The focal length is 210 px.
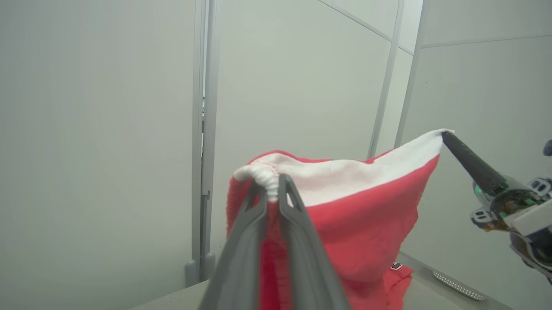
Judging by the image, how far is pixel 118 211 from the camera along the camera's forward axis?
578 mm

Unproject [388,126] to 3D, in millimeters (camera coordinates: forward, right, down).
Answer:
(1161, 624, -217)

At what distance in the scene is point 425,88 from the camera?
2.829ft

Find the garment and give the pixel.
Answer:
(345, 215)

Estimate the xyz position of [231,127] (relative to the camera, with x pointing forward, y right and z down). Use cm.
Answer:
(73.6, -15.3, -13.2)

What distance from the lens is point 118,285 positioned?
2.021 feet

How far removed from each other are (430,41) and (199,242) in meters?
1.208

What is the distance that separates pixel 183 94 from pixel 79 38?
252mm

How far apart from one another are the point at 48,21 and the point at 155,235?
59.3cm

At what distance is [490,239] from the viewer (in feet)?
2.376

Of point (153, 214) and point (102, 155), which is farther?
point (153, 214)

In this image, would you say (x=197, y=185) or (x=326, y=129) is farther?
(x=326, y=129)

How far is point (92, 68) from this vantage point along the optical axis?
18.75 inches

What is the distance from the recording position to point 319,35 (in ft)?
2.740

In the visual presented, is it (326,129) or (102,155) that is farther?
(326,129)

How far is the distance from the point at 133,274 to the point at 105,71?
581 mm

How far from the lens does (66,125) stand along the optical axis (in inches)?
18.48

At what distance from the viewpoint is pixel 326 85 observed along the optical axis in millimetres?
958
